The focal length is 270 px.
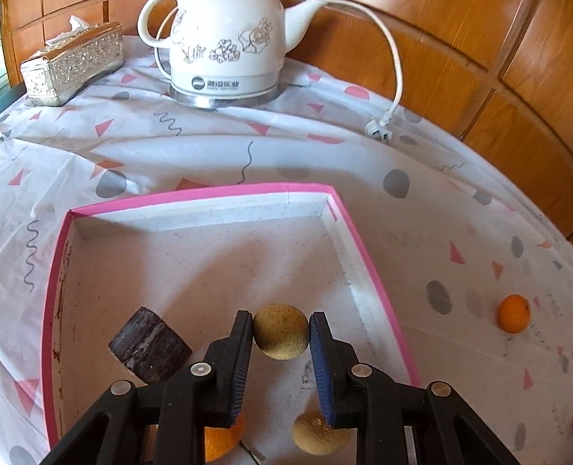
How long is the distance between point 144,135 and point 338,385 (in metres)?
0.27

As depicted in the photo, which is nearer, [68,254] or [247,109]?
[68,254]

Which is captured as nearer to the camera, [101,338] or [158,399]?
[158,399]

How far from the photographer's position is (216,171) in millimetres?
214

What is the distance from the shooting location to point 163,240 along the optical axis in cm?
16.3

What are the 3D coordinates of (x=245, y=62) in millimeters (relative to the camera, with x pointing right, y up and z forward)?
(-43, 189, 249)

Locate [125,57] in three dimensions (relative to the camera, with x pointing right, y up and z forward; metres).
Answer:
(-0.300, 0.340, 0.355)

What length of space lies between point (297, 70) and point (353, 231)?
30.9cm

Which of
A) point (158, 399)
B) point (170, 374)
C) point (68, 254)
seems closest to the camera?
point (158, 399)

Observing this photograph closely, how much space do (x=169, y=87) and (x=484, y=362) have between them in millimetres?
472

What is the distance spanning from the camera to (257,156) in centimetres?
22.4

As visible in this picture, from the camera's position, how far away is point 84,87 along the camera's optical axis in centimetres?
29.3

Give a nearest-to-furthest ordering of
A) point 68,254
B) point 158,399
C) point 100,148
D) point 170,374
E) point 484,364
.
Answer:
point 158,399
point 170,374
point 68,254
point 484,364
point 100,148

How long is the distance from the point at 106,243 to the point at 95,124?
0.19 metres

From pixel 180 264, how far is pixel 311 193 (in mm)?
99

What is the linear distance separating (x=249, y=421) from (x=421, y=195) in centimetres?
25.1

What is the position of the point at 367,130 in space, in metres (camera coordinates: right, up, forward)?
(0.097, 0.123, 0.291)

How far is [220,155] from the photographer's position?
21.7cm

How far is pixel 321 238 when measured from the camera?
0.19 m

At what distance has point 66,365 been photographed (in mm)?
93

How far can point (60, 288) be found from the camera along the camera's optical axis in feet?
0.35

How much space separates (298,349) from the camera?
4.32 inches

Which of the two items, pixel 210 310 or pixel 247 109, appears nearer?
pixel 210 310
